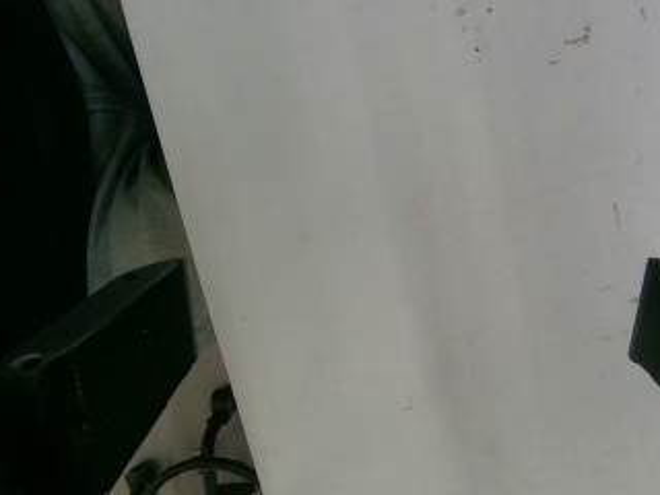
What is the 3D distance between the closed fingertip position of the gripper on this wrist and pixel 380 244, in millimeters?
142

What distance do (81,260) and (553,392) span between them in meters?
0.360

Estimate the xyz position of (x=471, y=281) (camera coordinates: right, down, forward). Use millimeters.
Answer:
(79, 19, 245)

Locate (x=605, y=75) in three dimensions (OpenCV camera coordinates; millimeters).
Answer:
(147, -92, 225)

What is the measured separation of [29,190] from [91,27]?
160 millimetres

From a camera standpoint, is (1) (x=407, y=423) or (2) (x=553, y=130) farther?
(1) (x=407, y=423)

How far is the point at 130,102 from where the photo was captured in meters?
0.415

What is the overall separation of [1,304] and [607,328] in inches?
15.42

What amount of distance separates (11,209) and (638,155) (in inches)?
15.85

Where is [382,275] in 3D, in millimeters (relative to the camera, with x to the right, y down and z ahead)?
(30, 16, 253)

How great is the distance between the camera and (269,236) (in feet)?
0.862

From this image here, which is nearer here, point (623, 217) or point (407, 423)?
point (623, 217)

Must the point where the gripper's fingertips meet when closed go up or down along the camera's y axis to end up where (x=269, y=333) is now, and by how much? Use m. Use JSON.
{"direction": "down", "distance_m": 0.044}

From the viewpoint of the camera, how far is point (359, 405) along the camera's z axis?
26.1cm

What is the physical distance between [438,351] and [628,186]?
13.7 cm

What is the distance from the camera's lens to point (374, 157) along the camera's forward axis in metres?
0.249

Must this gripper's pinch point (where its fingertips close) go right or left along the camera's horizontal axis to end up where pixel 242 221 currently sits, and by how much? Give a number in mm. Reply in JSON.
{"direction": "left", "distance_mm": 69}

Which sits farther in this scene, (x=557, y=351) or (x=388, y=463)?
(x=388, y=463)

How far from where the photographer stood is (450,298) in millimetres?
248

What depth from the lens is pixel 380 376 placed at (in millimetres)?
258

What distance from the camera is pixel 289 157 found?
0.845 feet

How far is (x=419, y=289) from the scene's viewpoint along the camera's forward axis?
250mm

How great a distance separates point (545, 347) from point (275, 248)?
0.163 metres

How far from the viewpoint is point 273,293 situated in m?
0.265

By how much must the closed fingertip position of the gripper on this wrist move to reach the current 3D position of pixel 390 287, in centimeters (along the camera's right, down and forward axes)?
(1.6, 1.6, 14.2)
